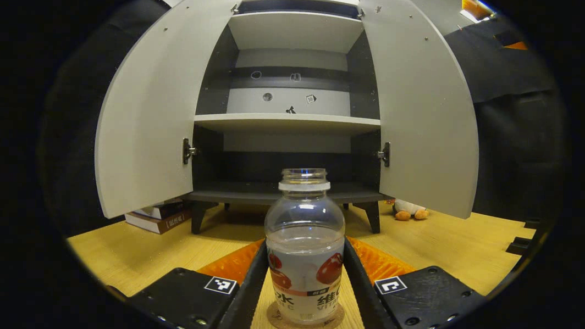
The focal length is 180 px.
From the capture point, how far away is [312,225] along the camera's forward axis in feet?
0.353

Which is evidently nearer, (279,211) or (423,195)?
(279,211)

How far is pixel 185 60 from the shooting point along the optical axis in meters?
0.251

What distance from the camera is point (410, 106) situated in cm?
25.9

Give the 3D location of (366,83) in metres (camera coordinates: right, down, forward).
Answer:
(0.225, -0.287, 0.458)

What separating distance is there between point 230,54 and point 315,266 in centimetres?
72.7

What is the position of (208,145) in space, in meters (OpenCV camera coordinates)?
(-0.243, -0.061, 0.461)

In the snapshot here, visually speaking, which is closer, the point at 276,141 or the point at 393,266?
the point at 393,266

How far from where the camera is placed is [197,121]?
13.81 inches

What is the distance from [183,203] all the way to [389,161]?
57.8 cm

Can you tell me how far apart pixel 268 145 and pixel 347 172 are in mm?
308

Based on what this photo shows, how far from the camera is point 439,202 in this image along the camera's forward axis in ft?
0.628

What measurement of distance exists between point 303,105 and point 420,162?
496 mm

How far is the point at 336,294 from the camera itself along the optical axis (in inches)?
4.26

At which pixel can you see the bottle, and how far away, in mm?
(304, 247), 101 mm

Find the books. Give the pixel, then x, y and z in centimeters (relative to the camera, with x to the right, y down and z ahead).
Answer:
(160, 216), at (-33.8, 14.8, 33.7)

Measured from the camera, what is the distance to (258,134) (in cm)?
59.2

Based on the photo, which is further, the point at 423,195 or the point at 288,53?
the point at 288,53

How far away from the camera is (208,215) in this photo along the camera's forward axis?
0.523m
